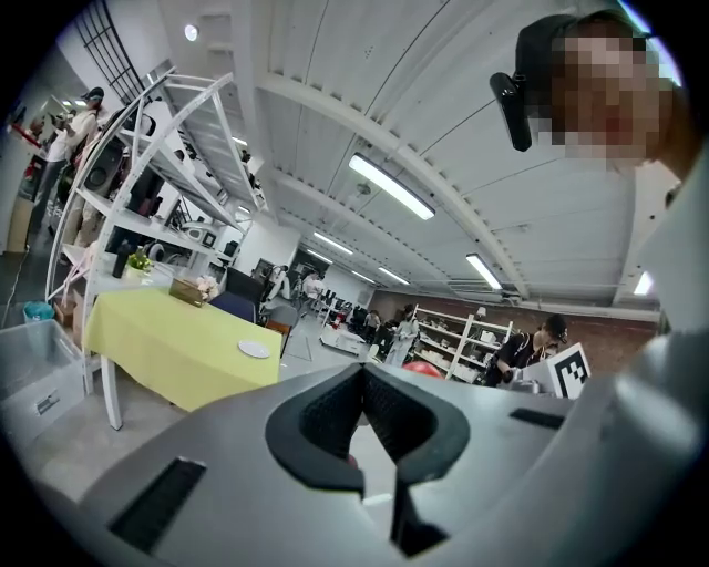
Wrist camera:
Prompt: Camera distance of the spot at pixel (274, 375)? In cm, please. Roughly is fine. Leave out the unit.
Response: 58

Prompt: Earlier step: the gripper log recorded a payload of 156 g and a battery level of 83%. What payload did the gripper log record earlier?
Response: 156 g

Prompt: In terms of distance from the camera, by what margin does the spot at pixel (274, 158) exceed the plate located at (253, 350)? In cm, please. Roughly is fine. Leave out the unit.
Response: 186

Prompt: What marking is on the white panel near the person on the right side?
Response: It has a black-and-white blocky square pattern, like a fiducial marker.

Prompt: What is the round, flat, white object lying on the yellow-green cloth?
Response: It appears to be a plate.

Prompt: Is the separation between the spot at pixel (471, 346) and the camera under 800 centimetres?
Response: Yes

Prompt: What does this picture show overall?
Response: It is a wide-angle view from a gripper of a large indoor workspace with white shelves, a cloth-covered table, and several people in the background.

